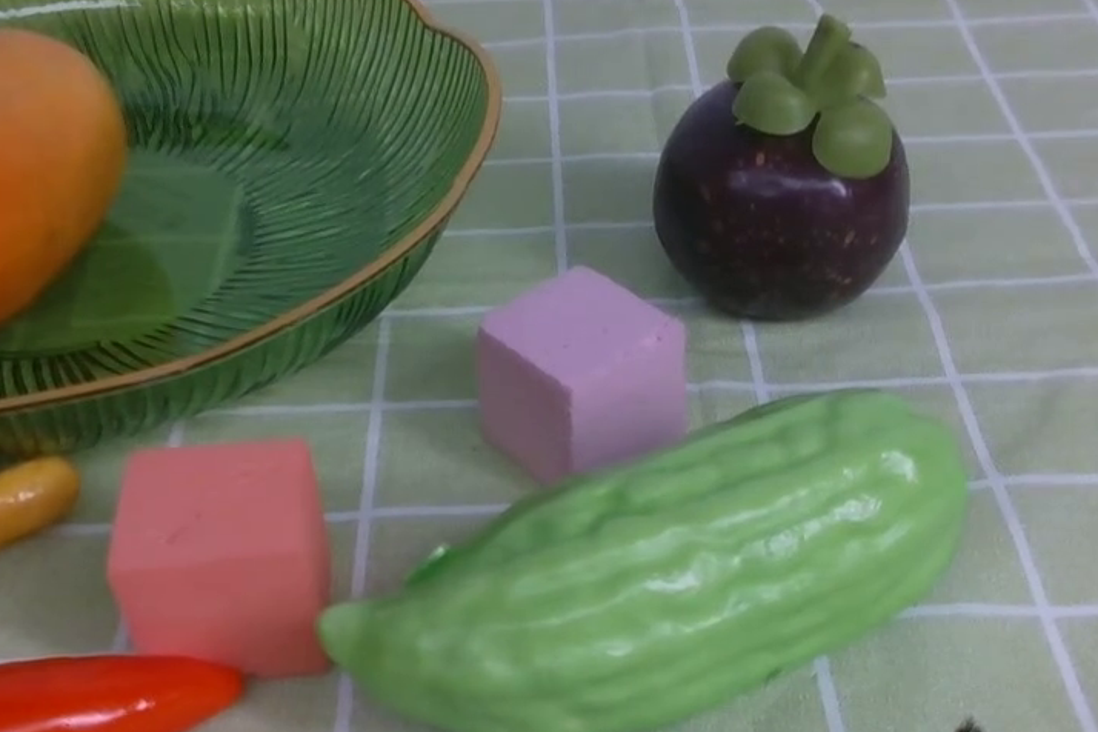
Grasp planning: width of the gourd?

49 mm

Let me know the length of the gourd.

121 mm

